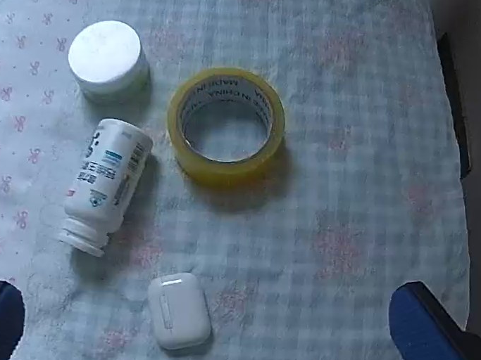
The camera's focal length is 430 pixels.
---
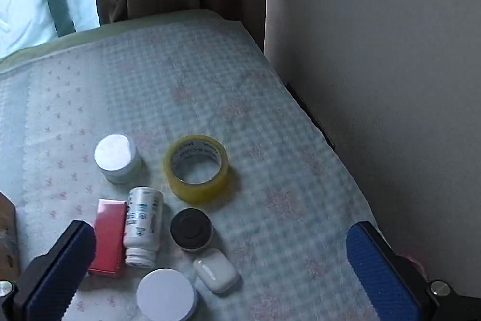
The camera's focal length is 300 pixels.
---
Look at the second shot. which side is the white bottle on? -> left
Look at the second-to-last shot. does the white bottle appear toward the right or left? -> left
